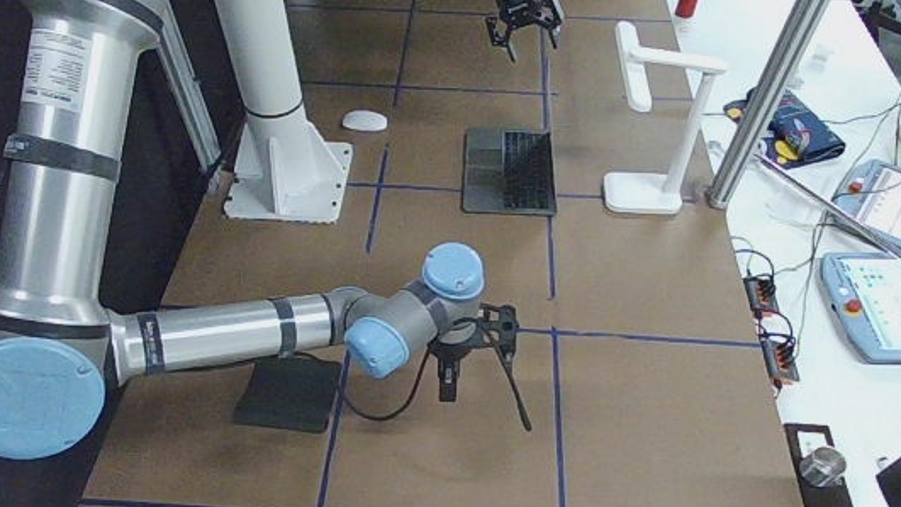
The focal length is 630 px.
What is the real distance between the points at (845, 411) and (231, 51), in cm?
139.6
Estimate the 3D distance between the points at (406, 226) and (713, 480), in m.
0.806
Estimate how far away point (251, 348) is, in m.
0.804
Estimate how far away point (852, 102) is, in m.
1.859
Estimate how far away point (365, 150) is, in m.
1.563
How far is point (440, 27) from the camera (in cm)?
188.4
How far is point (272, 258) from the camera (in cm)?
135.0
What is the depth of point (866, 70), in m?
1.950
